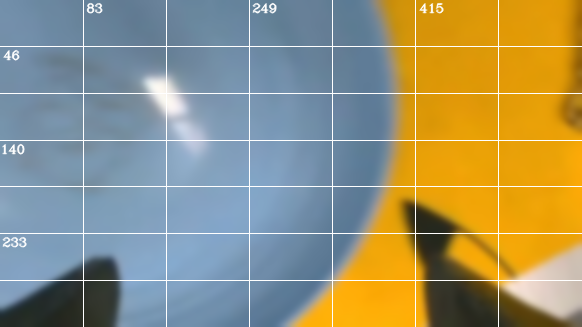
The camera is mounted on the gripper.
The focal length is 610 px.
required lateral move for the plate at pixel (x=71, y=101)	left
